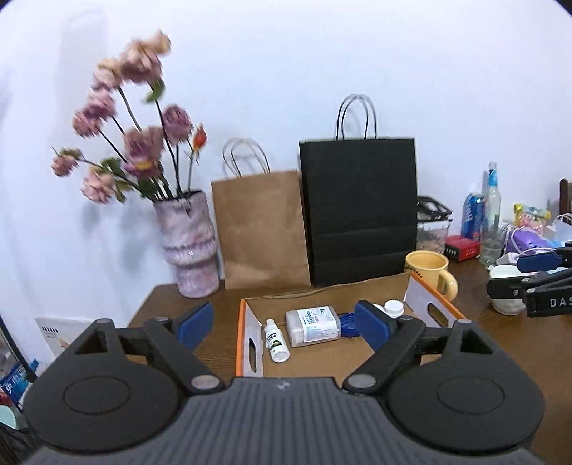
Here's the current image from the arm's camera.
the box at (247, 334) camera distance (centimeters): 38.5
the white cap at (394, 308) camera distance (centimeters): 46.6
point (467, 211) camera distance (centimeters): 66.5
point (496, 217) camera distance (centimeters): 63.2
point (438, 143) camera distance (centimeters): 61.8
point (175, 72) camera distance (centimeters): 53.3
